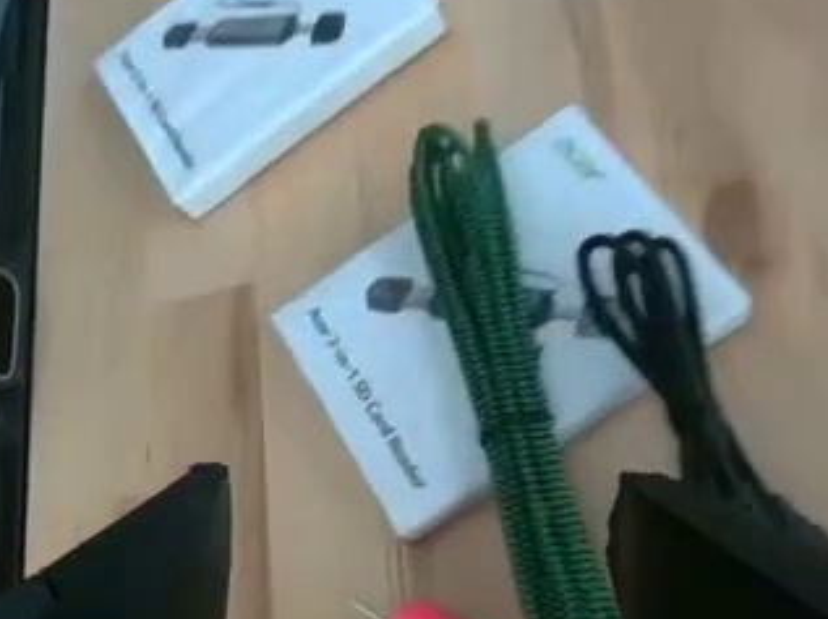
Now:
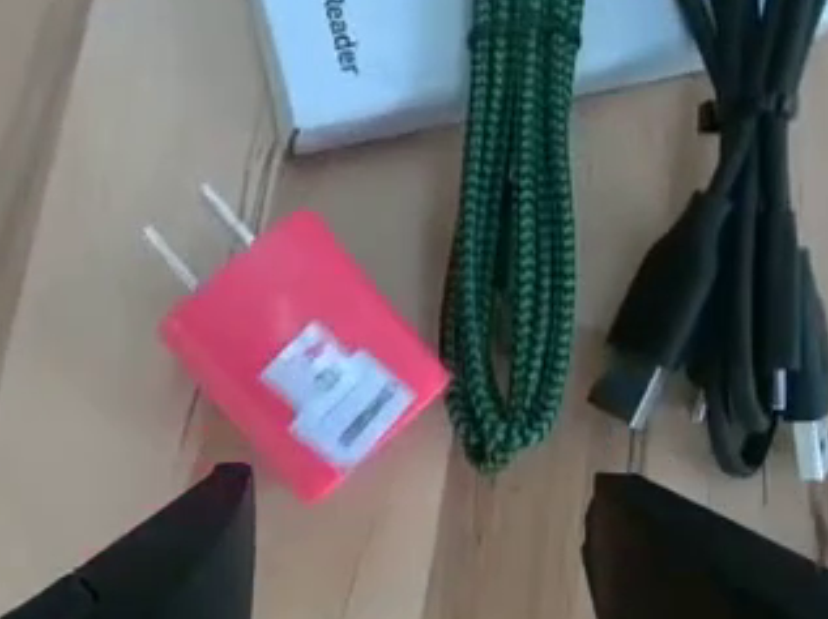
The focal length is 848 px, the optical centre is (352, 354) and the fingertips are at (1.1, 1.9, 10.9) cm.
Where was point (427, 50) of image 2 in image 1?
[461, 455]
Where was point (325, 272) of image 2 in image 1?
out of view
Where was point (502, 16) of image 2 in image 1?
[495, 422]
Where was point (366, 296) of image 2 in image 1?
out of view
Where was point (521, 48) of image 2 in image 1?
[513, 440]
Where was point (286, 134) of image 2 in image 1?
[398, 535]
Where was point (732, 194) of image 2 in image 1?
[698, 476]
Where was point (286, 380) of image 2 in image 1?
out of view
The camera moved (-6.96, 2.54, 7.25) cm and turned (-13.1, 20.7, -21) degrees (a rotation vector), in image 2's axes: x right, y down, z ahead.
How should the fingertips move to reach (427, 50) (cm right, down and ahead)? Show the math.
Match in image 1: (461, 455)
Lens distortion: small
With the camera's turn undone = (461, 455) rotated by (13.1, -20.7, 21) degrees = (148, 238)
Parallax in x = 148 - 427 = -279 px
Pixels from centre = 148 - 352 = -204 px
Depth = (focal length * move right - pixels from centre * move ahead) / parallax = (848 * (-6.96) - (-204) * 7.25) / (-279) = (-5902.08 - (-1479)) / (-279) = -4423.08 / (-279) = 15.9 cm
Right of the camera = (x - centre x) * depth / focal length = (427 - 352) * 15.9 / 848 = 1.4 cm
Down from the camera = (y - centre y) * depth / focal length = (50 - 354) * 15.9 / 848 = -5.7 cm
Offset = (right, down, depth) - fingertips = (1.4, -5.7, 15.9) - (1.1, 1.9, 10.9) = (0.3, -7.6, 5.0) cm
Between the fingers? no
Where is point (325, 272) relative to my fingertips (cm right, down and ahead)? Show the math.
Match in image 1: out of view, so can't triangulate
Depth: about 13.4 cm
Right of the camera = (x - centre x) * depth / focal length = (325 - 352) * 13.4 / 848 = -0.4 cm
Down from the camera = (y - centre y) * depth / focal length = (272 - 354) * 13.4 / 848 = -1.3 cm
Offset = (right, down, depth) - fingertips = (-0.4, -1.3, 13.4) - (1.1, 1.9, 10.9) = (-1.5, -3.2, 2.5) cm
Between the fingers? no
